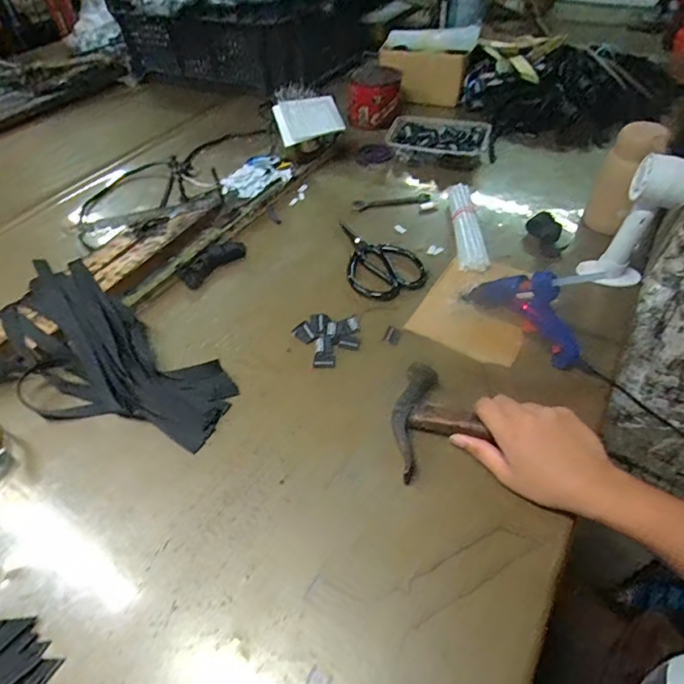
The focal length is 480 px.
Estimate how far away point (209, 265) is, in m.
0.65
